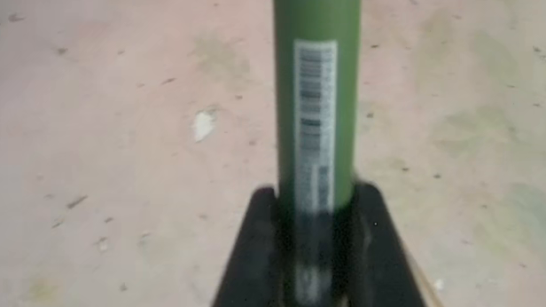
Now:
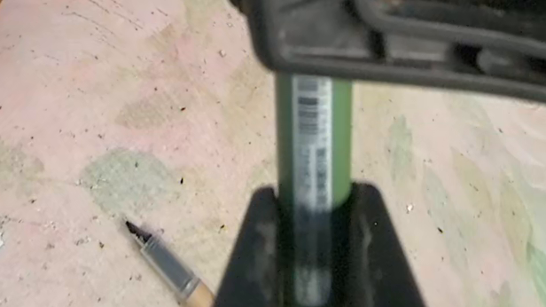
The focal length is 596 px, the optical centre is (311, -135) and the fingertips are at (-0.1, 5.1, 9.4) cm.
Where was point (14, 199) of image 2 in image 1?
[224, 91]
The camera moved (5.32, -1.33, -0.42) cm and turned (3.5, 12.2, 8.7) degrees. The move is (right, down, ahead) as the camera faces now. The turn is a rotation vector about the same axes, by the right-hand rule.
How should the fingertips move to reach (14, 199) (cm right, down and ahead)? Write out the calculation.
In image 1: (224, 91)
Lens distortion: small
With the camera's turn undone = (224, 91) rotated by (-3.5, -12.2, -8.7) degrees = (126, 168)
Parallax in x = 126 - 14 = 112 px
Pixels from centre = 126 - 311 = -185 px
Depth = (focal length * move right - pixels from centre * move ahead) / parallax = (596 * 5.32 - (-185) * (-0.42)) / 112 = (3170.72 - 77.7) / 112 = 3093.02 / 112 = 27.6 cm
Right of the camera ≈ -13.7 cm
Down from the camera ≈ 14.3 cm
Offset = (right, down, depth) - fingertips = (-13.7, 14.3, 27.6) - (-0.1, 5.1, 9.4) = (-13.6, 9.2, 18.2) cm
Between the fingers? no
